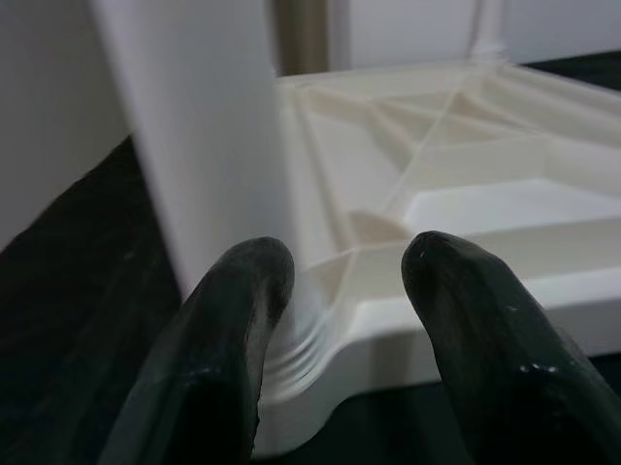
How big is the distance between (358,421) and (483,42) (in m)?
0.56

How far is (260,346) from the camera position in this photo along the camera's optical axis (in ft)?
0.24

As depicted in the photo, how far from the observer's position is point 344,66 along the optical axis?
0.57 meters

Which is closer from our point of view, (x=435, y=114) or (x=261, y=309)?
(x=261, y=309)

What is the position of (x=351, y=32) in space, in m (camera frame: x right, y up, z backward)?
(0.056, 0.279, -0.552)

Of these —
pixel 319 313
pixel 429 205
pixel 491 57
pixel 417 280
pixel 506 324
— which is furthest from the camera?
pixel 491 57

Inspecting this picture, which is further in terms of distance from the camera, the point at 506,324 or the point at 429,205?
the point at 429,205

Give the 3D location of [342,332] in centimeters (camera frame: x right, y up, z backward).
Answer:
(1.1, -3.6, -14.3)

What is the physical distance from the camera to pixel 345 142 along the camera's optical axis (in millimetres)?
344

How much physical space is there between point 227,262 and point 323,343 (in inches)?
2.60

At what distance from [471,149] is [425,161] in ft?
0.11

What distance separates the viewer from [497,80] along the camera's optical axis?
0.50 metres

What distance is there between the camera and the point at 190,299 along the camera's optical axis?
6.8cm

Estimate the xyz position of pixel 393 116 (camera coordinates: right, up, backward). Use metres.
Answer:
(0.078, 0.111, -0.380)

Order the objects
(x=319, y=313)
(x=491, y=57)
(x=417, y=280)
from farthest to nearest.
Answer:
(x=491, y=57)
(x=319, y=313)
(x=417, y=280)

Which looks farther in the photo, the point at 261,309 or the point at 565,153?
the point at 565,153

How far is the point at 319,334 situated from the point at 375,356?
0.03 metres

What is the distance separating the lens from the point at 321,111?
0.43m

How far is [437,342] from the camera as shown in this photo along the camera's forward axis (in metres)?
0.08

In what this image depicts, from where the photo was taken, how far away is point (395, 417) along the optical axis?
14.7 centimetres

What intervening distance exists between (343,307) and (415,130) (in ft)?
0.83

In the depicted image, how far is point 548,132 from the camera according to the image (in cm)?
36.3
